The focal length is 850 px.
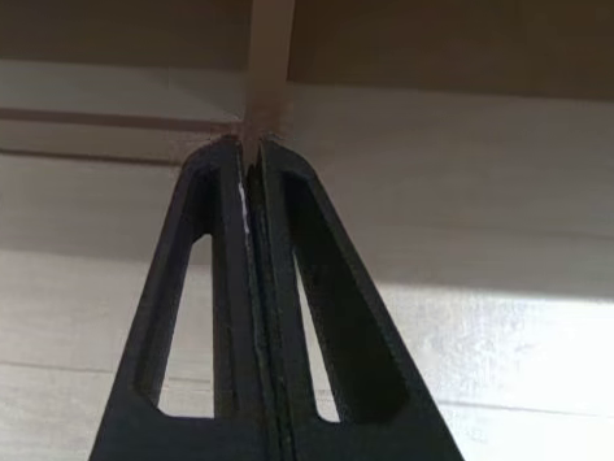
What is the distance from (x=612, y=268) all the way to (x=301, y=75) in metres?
0.394

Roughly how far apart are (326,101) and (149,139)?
0.731ft

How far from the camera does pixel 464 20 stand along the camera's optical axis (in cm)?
108.8

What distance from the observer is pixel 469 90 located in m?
1.024

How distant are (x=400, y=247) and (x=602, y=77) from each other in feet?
1.174

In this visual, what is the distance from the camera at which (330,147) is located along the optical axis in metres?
0.956

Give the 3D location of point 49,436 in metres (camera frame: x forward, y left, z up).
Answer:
(0.737, 0.231, -0.185)

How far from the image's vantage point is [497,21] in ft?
3.587

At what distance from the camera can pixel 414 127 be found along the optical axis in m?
0.984

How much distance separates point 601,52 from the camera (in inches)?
42.33

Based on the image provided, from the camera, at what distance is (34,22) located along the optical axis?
92.4 centimetres

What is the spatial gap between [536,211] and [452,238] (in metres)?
0.100

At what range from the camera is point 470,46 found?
41.85 inches

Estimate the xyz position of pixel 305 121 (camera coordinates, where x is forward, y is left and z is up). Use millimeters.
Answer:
(973, 4, 126)

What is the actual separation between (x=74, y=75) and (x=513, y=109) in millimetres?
500

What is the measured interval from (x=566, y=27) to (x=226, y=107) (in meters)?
0.473

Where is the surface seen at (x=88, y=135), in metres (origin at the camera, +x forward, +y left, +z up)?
(0.883, 0.235, 0.103)

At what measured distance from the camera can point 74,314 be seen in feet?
2.653
